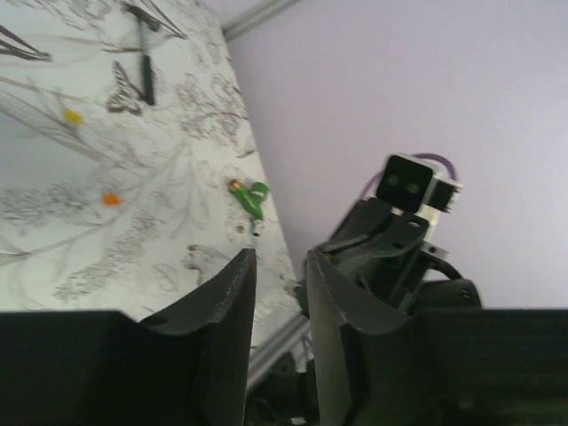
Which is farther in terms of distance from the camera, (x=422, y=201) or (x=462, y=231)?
(x=462, y=231)

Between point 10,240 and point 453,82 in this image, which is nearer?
point 10,240

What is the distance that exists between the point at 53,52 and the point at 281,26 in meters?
0.542

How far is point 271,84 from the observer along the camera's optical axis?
811 millimetres

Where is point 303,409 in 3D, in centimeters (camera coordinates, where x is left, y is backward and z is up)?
(-2.8, -48.9, -27.7)

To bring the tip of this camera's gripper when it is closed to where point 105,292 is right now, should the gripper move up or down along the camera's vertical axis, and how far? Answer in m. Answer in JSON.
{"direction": "down", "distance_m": 0.063}

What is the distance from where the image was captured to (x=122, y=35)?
49.9 cm

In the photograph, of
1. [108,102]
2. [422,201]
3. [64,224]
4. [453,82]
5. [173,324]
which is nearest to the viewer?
[173,324]

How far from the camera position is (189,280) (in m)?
0.474

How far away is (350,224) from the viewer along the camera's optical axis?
0.783 ft

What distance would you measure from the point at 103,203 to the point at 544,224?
29.57 inches

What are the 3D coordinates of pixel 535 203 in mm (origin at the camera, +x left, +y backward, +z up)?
(-480, -657, 20)

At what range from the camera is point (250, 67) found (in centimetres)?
82.5

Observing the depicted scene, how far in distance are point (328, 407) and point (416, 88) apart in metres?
0.729

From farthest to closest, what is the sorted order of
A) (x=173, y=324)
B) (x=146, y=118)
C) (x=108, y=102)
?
(x=146, y=118)
(x=108, y=102)
(x=173, y=324)

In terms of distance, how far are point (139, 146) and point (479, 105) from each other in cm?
61.9

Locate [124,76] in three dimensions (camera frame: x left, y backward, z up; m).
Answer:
(0.221, -0.478, 0.191)

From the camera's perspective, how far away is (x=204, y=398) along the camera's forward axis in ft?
0.215

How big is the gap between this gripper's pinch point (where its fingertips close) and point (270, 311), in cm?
51.3

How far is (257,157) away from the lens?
0.786 meters

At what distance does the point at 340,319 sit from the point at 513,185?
73.2 centimetres

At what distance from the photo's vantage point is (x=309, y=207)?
0.798 meters

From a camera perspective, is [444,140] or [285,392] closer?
[285,392]

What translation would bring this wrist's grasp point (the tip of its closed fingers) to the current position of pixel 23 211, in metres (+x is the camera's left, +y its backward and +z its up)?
(0.229, -0.160, 0.020)

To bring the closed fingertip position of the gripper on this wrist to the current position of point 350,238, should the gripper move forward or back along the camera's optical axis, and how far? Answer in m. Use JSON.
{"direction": "forward", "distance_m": 0.070}

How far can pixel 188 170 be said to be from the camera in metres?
0.544

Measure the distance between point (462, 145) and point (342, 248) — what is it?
0.603 metres
